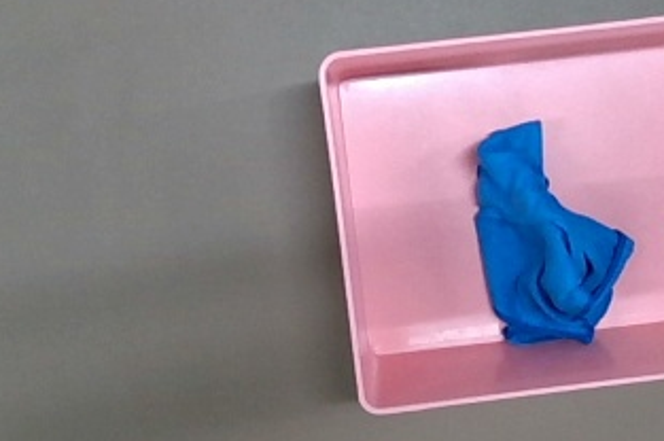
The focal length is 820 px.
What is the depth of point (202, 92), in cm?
60.5
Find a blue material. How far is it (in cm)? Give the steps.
Location: (554, 261)
Opposite edges: (529, 124), (577, 339)
Apparent size = √((577 - 529)² + (339 - 124)²) = 220 px
True size ≈ 16.3 cm
Depth = focal length · true size / apparent size = 820 · 16.3 / 220 = 60.8 cm
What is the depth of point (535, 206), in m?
0.55
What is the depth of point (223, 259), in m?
0.62
